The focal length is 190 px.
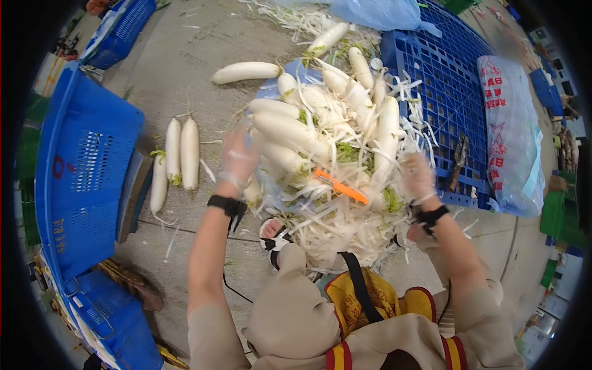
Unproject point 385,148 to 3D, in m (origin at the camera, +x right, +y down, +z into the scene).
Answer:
(0.213, -0.105, 0.454)

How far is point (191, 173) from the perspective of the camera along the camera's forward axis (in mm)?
551

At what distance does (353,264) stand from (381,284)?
101 mm

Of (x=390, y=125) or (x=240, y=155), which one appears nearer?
(x=240, y=155)

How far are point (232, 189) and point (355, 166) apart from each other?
327 millimetres

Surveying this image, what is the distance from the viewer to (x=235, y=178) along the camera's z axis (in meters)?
0.35

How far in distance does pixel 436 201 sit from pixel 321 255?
1.124ft

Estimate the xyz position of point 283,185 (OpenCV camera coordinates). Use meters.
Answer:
(-0.058, -0.010, 0.543)

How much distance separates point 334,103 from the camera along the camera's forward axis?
49.0 centimetres

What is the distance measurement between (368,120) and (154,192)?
750mm

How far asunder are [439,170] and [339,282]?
45.3cm

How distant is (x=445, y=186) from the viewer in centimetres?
48.5

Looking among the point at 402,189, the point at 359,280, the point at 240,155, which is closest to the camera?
the point at 240,155

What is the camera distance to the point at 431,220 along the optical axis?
1.168ft

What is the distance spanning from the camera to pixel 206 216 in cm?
29.4

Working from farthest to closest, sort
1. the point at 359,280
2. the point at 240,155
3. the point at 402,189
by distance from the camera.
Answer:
the point at 402,189 → the point at 359,280 → the point at 240,155

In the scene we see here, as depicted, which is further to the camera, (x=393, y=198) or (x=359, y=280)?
(x=393, y=198)

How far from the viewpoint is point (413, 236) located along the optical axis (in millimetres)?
555

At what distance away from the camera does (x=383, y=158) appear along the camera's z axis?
0.46 metres

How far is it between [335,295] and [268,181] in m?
0.38

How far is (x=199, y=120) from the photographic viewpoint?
1.923 feet

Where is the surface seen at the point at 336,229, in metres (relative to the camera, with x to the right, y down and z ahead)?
(0.096, 0.117, 0.531)

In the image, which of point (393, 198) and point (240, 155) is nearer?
point (240, 155)
